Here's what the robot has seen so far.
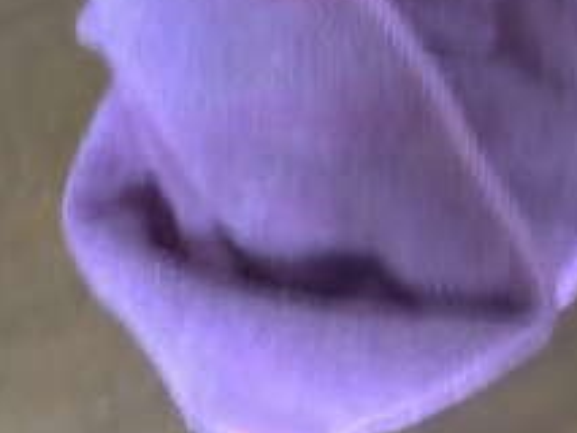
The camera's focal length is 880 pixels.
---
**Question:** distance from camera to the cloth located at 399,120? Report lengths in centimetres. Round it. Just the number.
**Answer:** 17

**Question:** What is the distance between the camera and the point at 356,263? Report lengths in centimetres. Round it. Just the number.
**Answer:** 18

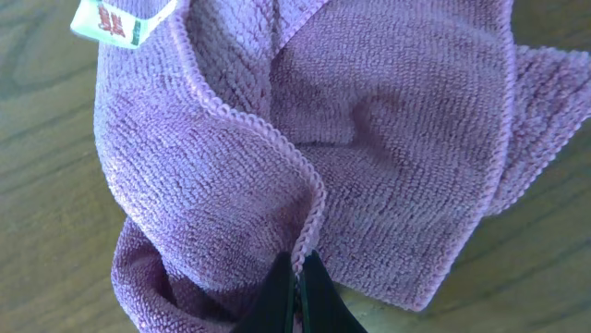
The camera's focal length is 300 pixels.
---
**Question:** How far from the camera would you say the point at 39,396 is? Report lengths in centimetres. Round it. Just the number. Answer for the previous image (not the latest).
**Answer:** 22

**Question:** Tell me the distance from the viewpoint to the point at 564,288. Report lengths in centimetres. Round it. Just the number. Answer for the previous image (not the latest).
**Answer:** 19

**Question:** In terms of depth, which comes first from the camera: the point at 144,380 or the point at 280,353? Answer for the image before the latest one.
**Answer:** point at 280,353

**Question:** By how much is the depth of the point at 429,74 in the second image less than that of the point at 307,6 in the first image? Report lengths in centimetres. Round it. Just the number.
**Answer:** 8

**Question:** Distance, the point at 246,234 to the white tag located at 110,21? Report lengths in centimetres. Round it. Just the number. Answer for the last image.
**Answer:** 9

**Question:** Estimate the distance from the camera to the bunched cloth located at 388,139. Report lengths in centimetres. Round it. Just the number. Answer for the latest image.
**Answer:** 10

